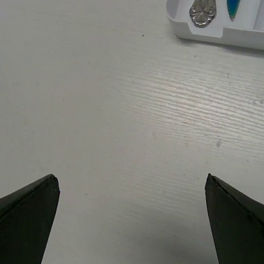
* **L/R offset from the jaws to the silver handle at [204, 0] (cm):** 6.6 to the right
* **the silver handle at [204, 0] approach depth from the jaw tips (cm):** 20.5
